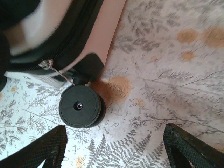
> What's the camera's distance to pixel (x=112, y=13) (cm)? Digits only.
22.7
> Guess how far the pale shell located at (x=112, y=24) is from the lens. (in cm) Digits only.
23.2
> Give me the depth of the black wheel located at (x=80, y=106). (in cm) Digits only.
17.6
> I'm wondering how far the black wheel located at (x=80, y=106) is from pixel (x=18, y=71). (in cm) Digits only.
7.8
